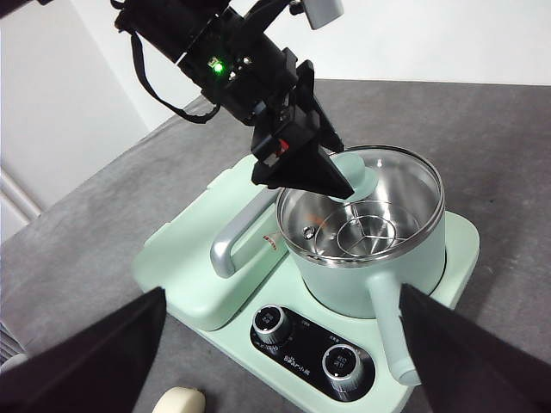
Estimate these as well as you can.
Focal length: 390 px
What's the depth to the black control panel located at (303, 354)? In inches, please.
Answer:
~14.2 inches
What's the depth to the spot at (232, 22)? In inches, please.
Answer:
~10.7 inches
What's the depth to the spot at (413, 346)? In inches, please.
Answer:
~4.3 inches
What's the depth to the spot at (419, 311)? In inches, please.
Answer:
~4.1 inches
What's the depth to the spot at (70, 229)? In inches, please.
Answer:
~29.8 inches
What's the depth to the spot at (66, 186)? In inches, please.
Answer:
~58.9 inches
